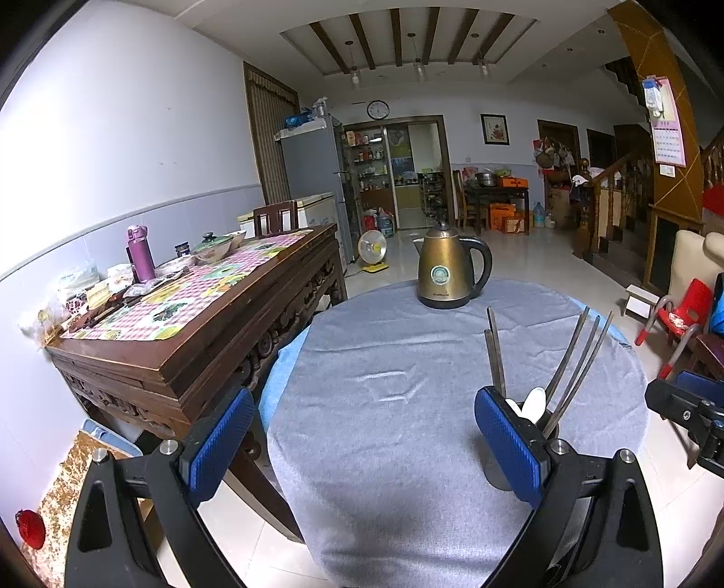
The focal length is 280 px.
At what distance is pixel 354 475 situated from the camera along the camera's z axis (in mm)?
350

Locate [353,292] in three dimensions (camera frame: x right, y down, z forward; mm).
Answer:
(-78, -168, 2559)

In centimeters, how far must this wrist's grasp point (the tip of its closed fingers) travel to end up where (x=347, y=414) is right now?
36.6

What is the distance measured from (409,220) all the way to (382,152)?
137.6 cm

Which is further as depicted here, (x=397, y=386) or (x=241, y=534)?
(x=241, y=534)

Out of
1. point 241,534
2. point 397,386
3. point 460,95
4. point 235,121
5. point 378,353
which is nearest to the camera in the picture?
point 397,386

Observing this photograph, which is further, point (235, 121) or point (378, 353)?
point (235, 121)

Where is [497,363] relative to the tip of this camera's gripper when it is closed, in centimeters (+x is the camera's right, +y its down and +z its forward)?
(11.8, 1.1, 8.7)

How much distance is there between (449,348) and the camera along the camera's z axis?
0.586m

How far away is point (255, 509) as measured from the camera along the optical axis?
0.514m

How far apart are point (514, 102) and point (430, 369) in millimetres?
5299

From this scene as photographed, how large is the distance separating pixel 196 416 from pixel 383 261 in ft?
9.844

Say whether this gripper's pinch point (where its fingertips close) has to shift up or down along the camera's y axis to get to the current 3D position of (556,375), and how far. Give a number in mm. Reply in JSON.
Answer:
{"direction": "down", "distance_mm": 42}

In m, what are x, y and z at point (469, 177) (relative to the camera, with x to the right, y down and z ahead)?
(1.814, -2.224, 4.025)

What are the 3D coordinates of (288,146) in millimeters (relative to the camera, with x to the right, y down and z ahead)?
(-839, -1892, 2729)

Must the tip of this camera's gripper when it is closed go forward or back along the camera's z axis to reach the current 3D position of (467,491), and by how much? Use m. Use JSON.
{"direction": "forward", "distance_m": 0.161}

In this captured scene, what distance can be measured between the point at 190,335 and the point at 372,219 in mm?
4338

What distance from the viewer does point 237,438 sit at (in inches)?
3.64

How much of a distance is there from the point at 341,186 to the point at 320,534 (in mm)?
3143

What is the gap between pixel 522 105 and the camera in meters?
3.260

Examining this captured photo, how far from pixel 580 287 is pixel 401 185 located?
3.686 metres

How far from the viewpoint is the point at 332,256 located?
1.139 metres

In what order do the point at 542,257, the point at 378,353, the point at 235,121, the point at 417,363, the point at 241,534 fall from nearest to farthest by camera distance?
the point at 417,363, the point at 378,353, the point at 241,534, the point at 235,121, the point at 542,257

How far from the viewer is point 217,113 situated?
161.6 centimetres

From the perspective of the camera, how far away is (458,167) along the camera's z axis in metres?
4.114

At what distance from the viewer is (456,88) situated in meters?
3.378

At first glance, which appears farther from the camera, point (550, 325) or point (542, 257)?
point (542, 257)
